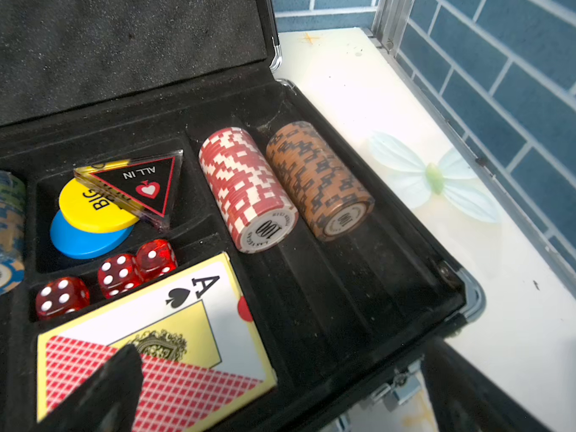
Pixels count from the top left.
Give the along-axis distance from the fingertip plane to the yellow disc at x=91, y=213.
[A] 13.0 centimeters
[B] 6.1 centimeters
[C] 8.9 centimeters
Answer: [C] 8.9 centimeters
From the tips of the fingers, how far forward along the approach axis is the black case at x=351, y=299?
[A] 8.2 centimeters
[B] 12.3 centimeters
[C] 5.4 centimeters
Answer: [C] 5.4 centimeters
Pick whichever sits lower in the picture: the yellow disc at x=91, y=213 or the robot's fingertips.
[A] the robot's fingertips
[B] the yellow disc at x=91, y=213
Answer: [A] the robot's fingertips
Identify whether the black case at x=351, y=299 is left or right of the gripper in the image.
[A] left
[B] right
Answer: [B] right
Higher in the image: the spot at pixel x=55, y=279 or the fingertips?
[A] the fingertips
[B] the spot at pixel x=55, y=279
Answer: [B] the spot at pixel x=55, y=279
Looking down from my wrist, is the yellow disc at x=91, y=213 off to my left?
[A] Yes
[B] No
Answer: [A] Yes
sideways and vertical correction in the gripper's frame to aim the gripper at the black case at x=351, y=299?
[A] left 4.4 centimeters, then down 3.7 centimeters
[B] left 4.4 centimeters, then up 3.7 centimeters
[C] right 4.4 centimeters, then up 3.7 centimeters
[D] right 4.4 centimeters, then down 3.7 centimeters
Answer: [D] right 4.4 centimeters, then down 3.7 centimeters
